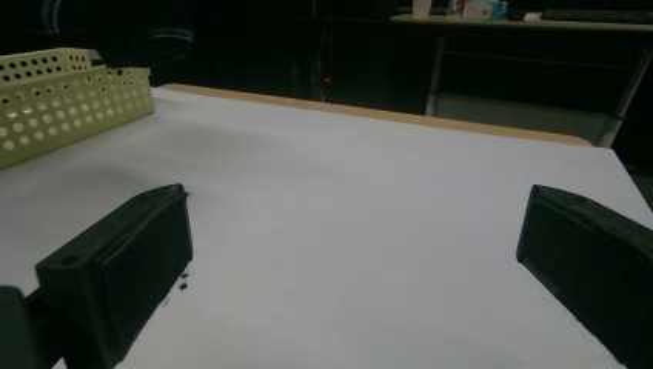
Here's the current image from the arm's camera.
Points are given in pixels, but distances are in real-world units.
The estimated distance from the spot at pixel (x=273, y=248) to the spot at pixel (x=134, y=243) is 18.5 cm.
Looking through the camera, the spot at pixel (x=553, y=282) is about 8.1 cm away.
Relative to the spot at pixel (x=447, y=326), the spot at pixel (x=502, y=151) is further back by 20.0 cm.
